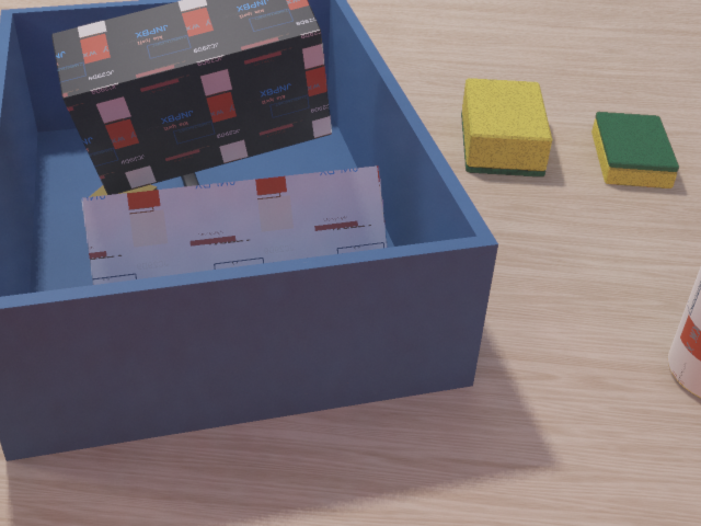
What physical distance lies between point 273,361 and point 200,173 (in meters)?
0.294

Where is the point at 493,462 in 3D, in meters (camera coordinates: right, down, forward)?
(0.088, 0.123, 0.541)

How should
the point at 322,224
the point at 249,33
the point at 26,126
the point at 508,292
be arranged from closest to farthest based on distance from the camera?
the point at 249,33 < the point at 322,224 < the point at 508,292 < the point at 26,126

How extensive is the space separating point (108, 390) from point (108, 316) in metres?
0.058

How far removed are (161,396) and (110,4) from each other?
40.3 cm

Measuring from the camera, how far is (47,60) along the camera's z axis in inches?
30.69

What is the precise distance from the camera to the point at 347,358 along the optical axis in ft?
1.786

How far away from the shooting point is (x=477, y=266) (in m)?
0.523

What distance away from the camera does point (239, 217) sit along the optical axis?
598 mm

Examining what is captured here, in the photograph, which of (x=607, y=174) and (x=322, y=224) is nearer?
(x=322, y=224)

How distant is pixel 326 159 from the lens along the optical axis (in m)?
0.800

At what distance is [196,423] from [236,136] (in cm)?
20.2

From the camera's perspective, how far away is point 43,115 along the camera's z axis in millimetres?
811

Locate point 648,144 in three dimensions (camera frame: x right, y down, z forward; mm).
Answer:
(270, -107, 800)

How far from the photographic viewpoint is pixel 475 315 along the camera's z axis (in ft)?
1.799

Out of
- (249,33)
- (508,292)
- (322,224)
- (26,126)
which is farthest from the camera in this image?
(26,126)

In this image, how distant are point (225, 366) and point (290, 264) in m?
0.079

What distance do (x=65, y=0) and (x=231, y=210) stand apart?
0.614 metres

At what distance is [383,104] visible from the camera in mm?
680

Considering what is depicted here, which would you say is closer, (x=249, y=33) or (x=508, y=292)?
(x=249, y=33)

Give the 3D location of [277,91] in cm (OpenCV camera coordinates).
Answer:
(-4.9, -11.6, 59.4)

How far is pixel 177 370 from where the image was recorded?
1.690 feet
